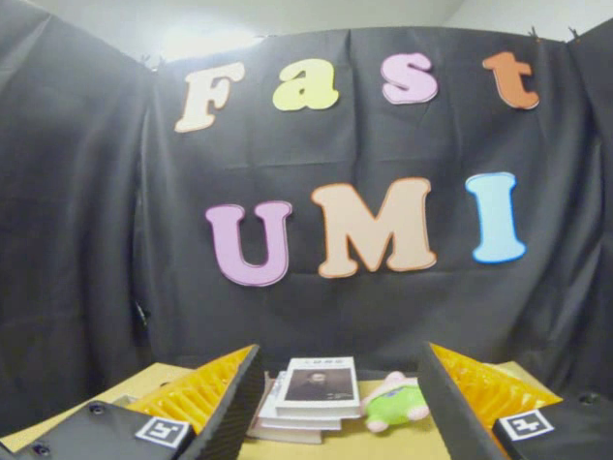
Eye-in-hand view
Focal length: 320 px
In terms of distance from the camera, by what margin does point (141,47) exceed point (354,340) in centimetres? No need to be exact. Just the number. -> 46
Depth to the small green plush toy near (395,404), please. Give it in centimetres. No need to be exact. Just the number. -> 53
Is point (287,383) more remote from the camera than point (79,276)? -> no
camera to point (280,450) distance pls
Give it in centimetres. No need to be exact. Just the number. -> 48
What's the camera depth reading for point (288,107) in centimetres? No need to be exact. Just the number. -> 103
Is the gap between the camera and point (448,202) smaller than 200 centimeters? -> yes
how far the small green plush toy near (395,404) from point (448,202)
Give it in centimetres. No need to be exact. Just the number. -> 68
